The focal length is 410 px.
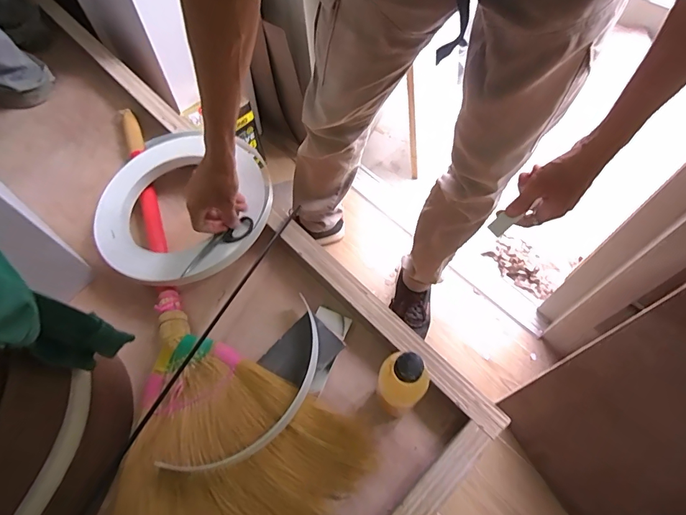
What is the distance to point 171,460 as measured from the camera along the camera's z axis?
53.8 centimetres

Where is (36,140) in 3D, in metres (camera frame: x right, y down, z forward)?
(-0.619, -0.236, 0.838)

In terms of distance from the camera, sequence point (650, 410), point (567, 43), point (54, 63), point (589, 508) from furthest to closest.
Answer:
point (54, 63) → point (589, 508) → point (650, 410) → point (567, 43)

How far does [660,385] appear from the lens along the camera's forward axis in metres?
0.65

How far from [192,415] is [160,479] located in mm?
81

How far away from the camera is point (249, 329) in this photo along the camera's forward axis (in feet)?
2.08

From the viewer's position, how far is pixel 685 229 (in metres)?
0.56

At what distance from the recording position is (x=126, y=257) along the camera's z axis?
0.66 metres

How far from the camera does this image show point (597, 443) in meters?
0.79

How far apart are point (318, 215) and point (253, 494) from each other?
2.099 feet

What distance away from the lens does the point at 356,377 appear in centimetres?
59.6

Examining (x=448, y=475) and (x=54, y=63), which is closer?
(x=448, y=475)

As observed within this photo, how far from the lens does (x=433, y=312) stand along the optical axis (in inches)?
39.64

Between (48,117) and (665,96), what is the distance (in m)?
1.06

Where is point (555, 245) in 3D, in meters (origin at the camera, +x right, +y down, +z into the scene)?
(0.615, -0.033, 1.169)

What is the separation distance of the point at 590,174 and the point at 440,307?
59.3 cm

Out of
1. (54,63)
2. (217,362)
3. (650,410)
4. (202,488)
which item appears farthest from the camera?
(54,63)

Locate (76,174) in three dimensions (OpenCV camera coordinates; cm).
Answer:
(-51.3, -16.0, 79.7)

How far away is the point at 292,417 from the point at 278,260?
0.26m

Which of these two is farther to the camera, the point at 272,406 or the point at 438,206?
the point at 438,206

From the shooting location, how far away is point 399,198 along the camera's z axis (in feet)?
4.38

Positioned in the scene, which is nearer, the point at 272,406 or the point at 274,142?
the point at 272,406

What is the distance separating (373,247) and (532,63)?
0.88 m
